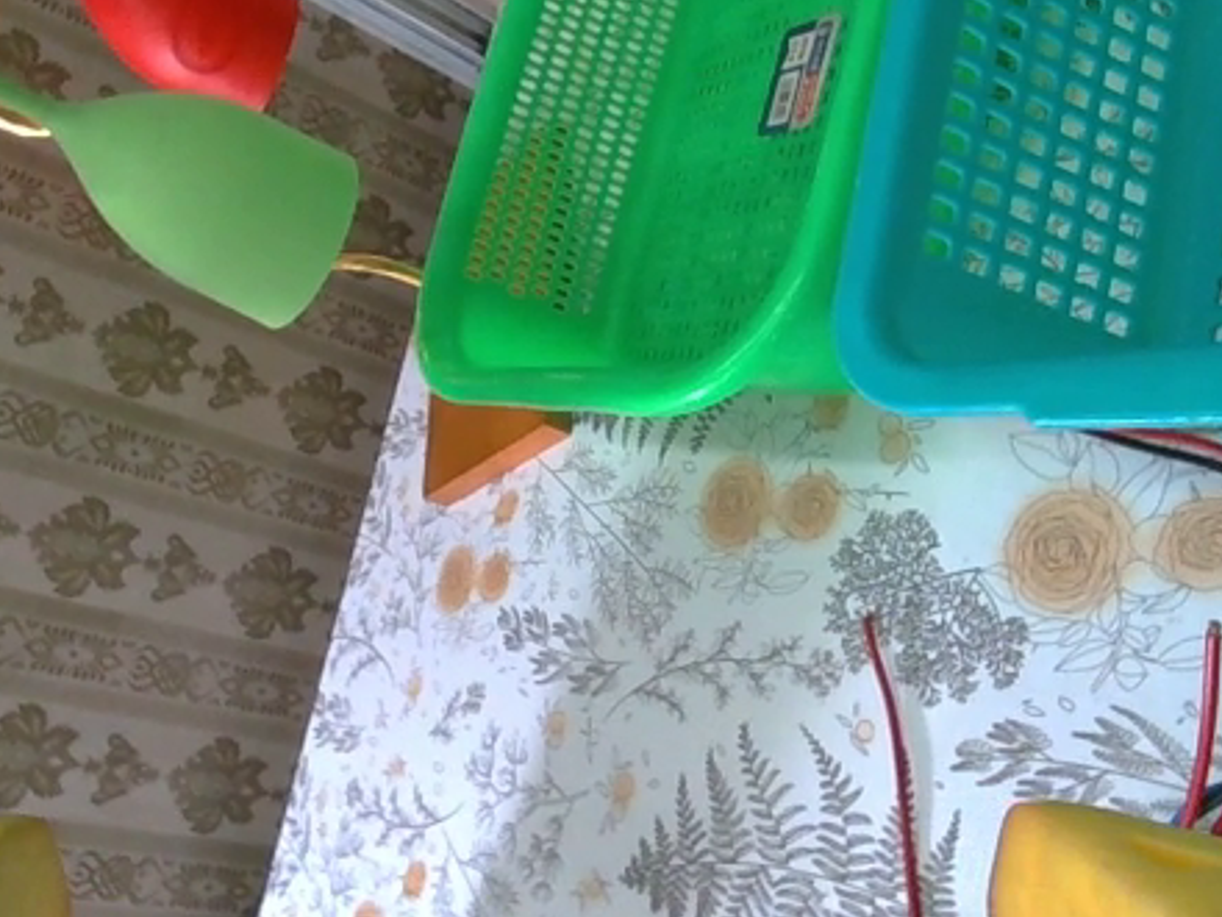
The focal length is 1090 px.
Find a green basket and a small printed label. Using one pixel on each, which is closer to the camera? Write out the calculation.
Green basket: pixel (634, 257), depth: about 56.1 cm
Small printed label: pixel (795, 101), depth: about 49.1 cm
Depths: 49.1 < 56.1
Closer: small printed label
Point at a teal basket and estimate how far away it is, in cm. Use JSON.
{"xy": [1128, 173], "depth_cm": 32.3}
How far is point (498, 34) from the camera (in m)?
0.550
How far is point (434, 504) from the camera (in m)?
0.652
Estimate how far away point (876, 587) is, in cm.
38.6
